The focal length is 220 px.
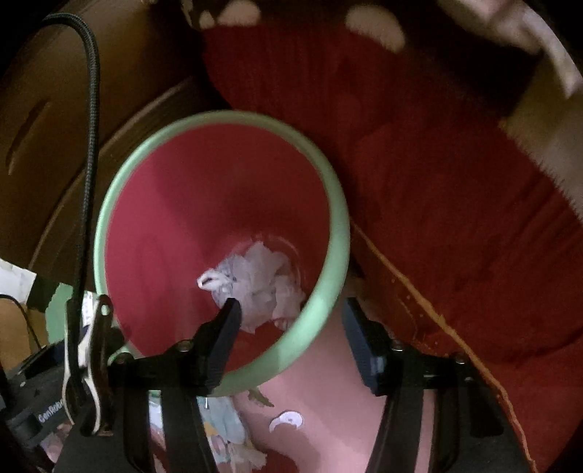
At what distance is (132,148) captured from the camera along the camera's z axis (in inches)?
7.02

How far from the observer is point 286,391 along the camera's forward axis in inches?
12.19

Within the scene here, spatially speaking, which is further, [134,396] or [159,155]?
[159,155]

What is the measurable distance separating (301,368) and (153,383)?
305mm

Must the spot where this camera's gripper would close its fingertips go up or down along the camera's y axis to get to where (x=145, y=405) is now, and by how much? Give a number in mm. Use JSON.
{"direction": "down", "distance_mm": 28}

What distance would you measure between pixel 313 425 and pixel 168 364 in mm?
346

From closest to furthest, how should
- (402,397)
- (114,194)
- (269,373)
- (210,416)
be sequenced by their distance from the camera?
(402,397), (269,373), (114,194), (210,416)

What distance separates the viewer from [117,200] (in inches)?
6.51

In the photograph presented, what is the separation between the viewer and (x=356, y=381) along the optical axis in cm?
30.2

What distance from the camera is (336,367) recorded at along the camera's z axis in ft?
1.031

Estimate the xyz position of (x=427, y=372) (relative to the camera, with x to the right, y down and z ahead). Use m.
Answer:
(0.053, 0.048, 0.063)

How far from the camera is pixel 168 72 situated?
0.144m

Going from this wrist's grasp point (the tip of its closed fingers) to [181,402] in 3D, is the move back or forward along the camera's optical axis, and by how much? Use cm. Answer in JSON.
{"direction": "back", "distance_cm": 8.0}

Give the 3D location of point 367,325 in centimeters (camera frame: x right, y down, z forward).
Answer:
(3.5, 3.6, 9.2)

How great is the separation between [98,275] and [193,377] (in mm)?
162

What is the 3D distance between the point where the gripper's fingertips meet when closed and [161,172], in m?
0.178

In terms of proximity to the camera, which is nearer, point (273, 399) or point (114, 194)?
point (114, 194)

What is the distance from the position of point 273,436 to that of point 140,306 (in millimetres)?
309

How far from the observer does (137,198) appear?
0.607 feet

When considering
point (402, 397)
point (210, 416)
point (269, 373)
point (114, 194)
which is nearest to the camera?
point (402, 397)

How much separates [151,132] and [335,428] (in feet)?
1.605

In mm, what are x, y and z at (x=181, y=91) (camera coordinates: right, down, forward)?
(-111, -160, 171)

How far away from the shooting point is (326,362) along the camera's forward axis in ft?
1.048

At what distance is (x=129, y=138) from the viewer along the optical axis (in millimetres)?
169

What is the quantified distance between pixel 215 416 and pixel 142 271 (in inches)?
10.21

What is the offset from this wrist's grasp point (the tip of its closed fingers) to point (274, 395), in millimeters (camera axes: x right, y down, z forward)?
(-24, 211, 180)

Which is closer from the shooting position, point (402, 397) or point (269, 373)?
point (402, 397)
